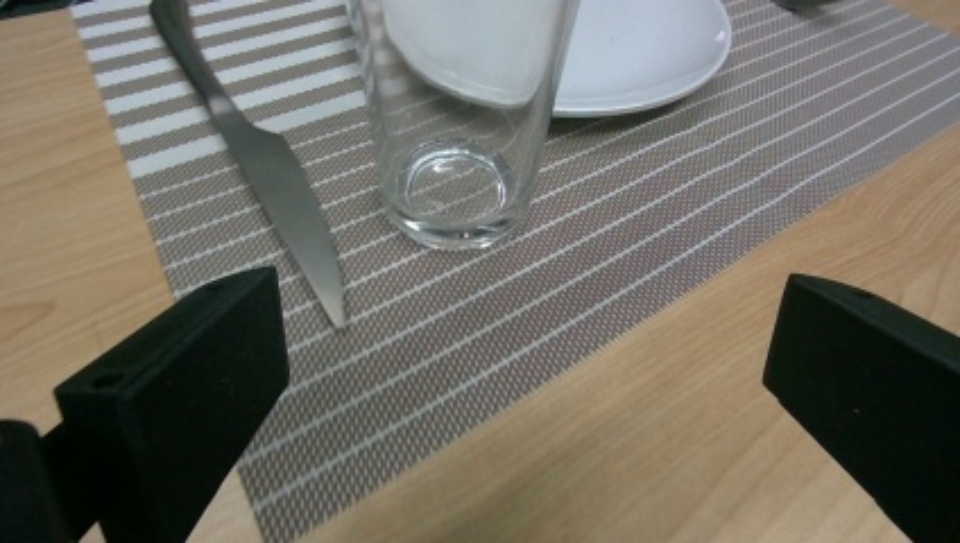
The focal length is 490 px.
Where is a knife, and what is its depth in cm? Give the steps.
Pixel: (270, 168)
Edge pixels: (241, 167), (284, 141)
Size in pixels = √((284 - 241)² + (167 - 141)²) = 50 px
Physical size ≈ 2.0 cm
Distance = focal length × physical size / size in pixels = 490 × 2.0 / 50 = 19.6 cm
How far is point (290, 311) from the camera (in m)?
0.162
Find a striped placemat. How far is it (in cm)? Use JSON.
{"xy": [675, 184], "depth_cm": 20.8}
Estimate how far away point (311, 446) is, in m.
0.137
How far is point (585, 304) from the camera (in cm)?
17.0
